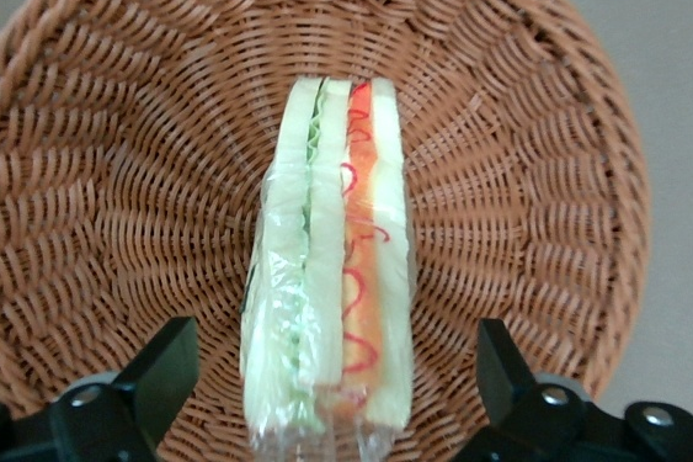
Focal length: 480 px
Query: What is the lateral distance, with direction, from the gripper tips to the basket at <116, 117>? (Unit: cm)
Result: Approximately 11.3 cm left.
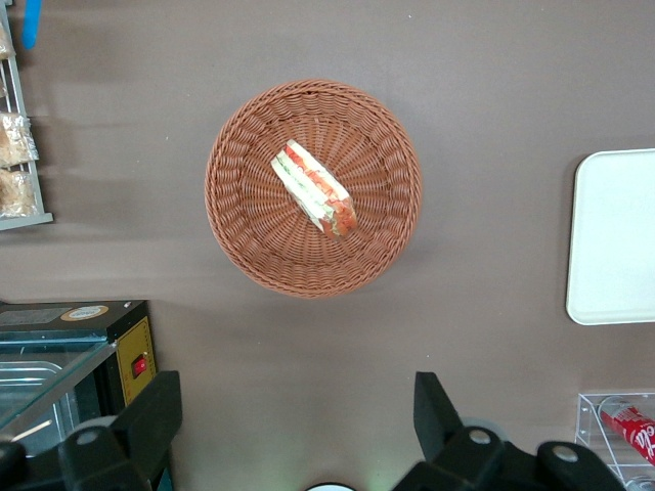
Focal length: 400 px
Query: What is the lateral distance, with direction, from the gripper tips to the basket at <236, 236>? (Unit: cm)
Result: Approximately 11.9 cm left.
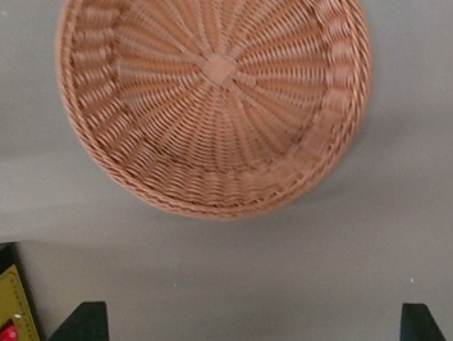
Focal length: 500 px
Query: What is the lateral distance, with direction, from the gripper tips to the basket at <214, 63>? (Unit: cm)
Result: Approximately 6.8 cm left.
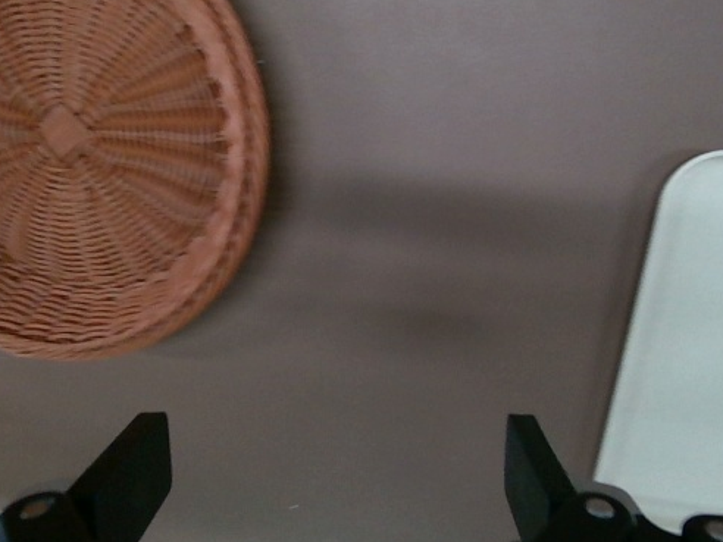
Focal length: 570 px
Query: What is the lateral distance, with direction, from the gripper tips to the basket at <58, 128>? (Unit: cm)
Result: Approximately 20.4 cm left.
